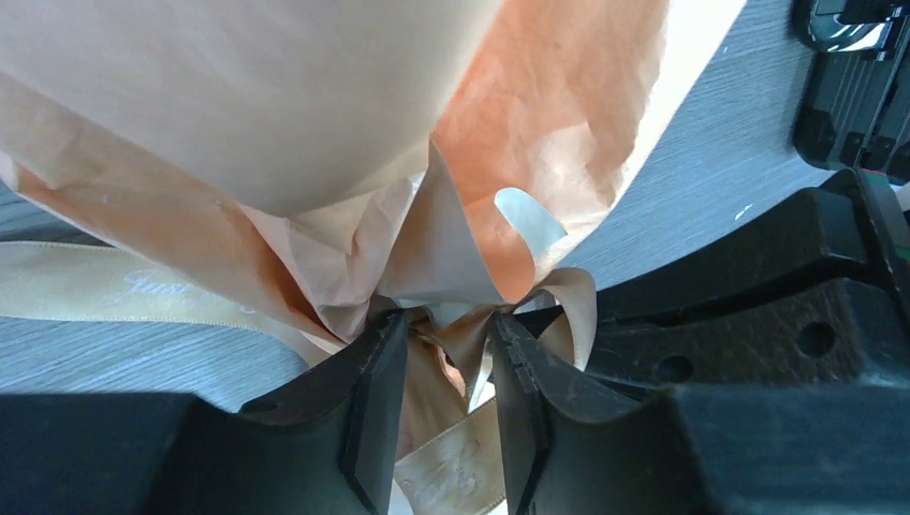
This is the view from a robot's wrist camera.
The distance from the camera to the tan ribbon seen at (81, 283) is 14.3 cm.
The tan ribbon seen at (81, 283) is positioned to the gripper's left.
